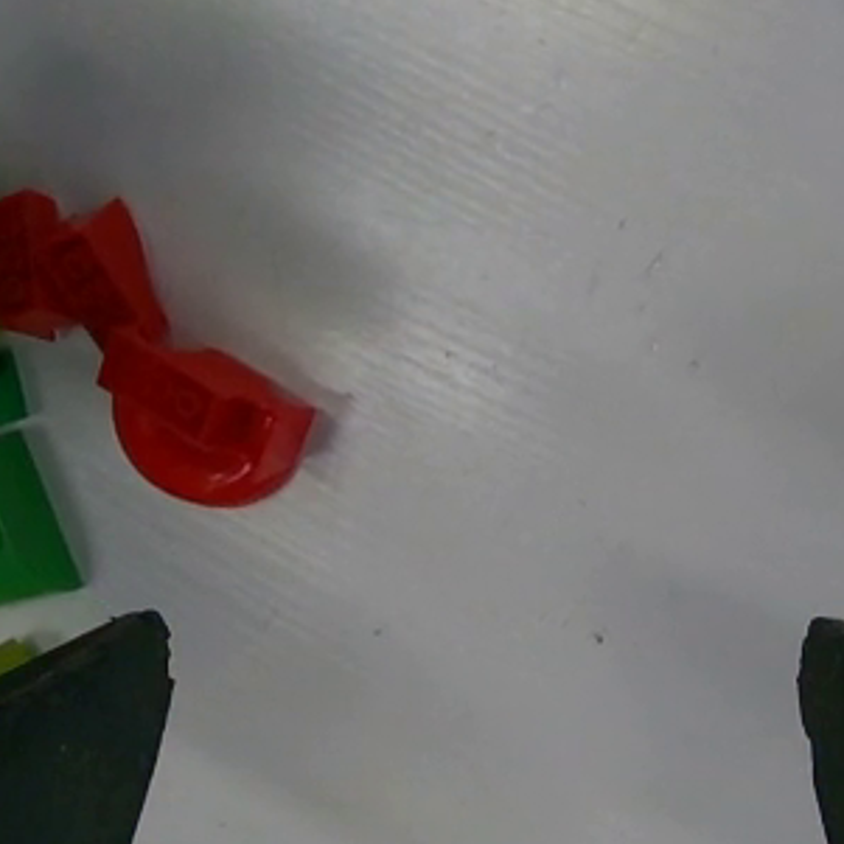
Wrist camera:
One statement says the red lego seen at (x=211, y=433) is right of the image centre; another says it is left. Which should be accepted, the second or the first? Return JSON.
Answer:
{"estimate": "the second"}
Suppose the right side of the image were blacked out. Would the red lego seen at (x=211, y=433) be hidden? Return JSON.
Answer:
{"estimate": "no"}
